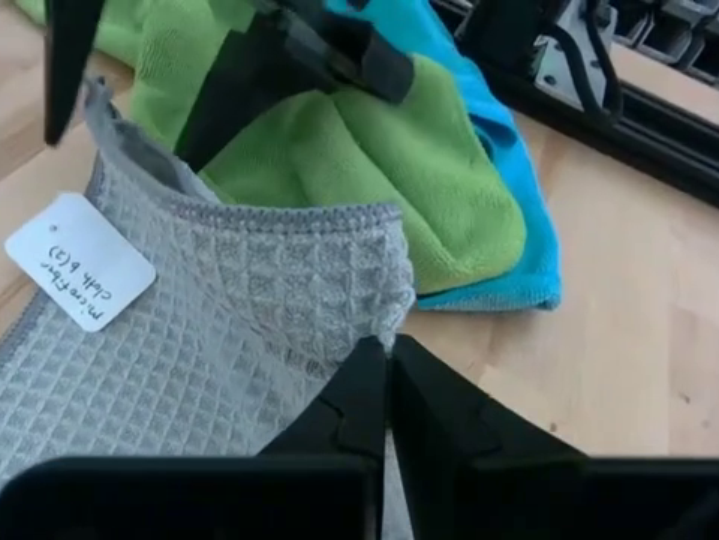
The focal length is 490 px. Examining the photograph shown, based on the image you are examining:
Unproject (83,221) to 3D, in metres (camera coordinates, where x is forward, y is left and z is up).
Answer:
(0.200, 0.118, 0.021)

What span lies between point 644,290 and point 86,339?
28.9 cm

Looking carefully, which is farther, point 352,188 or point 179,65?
point 179,65

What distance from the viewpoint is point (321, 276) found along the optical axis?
12.6 centimetres

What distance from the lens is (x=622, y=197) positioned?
13.07 inches

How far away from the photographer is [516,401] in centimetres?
22.1

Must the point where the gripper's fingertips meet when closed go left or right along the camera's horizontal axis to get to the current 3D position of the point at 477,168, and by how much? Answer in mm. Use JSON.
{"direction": "right", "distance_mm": 50}

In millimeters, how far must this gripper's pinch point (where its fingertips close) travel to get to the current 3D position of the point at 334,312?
24

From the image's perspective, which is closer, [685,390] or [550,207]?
[685,390]

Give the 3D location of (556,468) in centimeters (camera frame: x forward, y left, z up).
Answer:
(4.0, -1.6, -1.6)

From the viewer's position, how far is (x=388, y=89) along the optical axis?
21.0 cm

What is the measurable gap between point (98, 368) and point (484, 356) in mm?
165

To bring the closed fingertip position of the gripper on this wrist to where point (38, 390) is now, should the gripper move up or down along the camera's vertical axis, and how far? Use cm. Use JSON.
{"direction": "down", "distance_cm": 2.4}

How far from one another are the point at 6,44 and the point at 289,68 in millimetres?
198

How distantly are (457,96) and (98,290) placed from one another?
18.7 cm

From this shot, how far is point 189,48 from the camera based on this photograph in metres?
0.251

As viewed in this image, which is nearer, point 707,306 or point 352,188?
point 352,188

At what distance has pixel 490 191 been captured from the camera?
0.228 m

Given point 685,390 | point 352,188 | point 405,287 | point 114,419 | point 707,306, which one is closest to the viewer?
point 405,287

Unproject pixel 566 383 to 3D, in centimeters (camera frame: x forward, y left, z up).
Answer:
(23.4, -9.8, -5.4)

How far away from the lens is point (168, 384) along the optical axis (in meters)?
0.179

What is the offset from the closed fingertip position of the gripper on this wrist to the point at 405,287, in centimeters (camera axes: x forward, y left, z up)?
(1.9, -0.7, 1.5)

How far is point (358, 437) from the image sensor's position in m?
0.062

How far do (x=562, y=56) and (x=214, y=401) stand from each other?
1.045 feet

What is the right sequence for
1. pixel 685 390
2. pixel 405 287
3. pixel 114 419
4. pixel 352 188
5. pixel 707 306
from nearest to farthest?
pixel 405 287 → pixel 114 419 → pixel 352 188 → pixel 685 390 → pixel 707 306

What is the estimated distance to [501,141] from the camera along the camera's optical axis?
0.285m

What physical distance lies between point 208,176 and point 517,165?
17.4 cm
